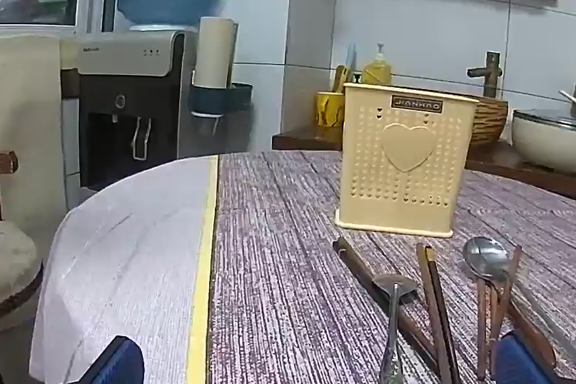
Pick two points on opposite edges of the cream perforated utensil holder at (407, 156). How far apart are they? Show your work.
Real size ≈ 13.0 cm
Opposite edges: (342, 154), (463, 167)
Size in the image = √((463 - 342)² + (167 - 154)²) = 122 px
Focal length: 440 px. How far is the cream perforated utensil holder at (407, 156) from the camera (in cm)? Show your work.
Depth = focal length · real size / size in the image = 440 · 13.0 / 122 = 46.9 cm
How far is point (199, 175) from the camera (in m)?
0.636
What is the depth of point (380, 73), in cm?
135.8
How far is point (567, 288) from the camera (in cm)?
36.4
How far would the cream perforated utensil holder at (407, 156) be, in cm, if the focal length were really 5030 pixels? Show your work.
Depth = focal length · real size / size in the image = 5030 · 13.0 / 122 = 536.0 cm
